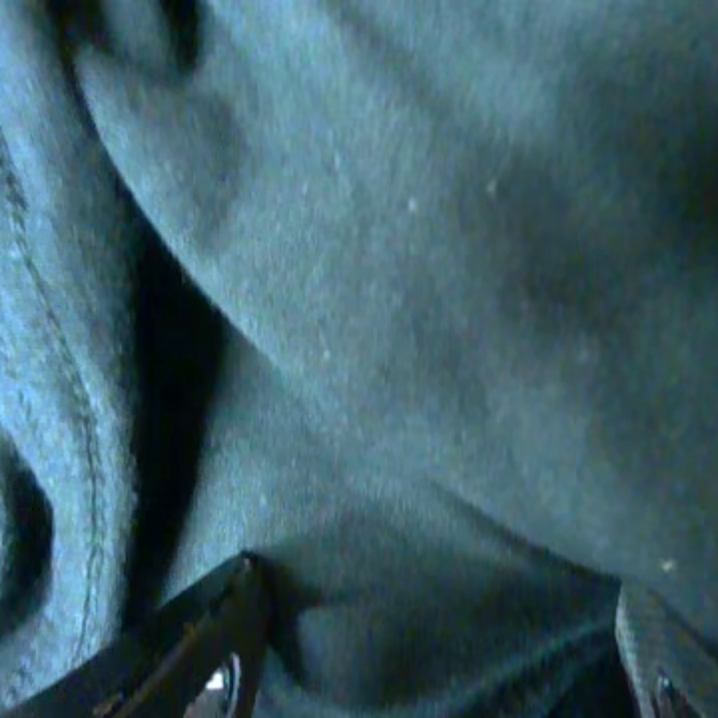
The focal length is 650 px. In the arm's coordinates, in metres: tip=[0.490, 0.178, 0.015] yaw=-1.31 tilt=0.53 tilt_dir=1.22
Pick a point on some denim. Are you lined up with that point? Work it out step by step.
Denim: at (543, 332)
Where the gripper would land: (441, 593)
Offset right in the picture ≈ 0.016 m
Offset up in the picture ≈ 0.039 m
Picture right, in the arm's axes = (cos(yaw), sin(yaw)) = (cos(-1.31), sin(-1.31)) = (0.258, -0.966)
Picture up, in the arm's axes = (-sin(yaw), cos(yaw)) = (0.966, 0.258)
Move = offset right × picture right + offset up × picture up = 0.016 × (0.258, -0.966) + 0.039 × (0.966, 0.258) = (0.042, -0.005) m
Target = tip + move = (0.490, 0.178) + (0.042, -0.005) = (0.532, 0.173) m
Length of the move = √(0.042² + (-0.005)²) = 0.042 m
Lined up (within 0.02 m)? 0.042 ≥ 0.02, so no
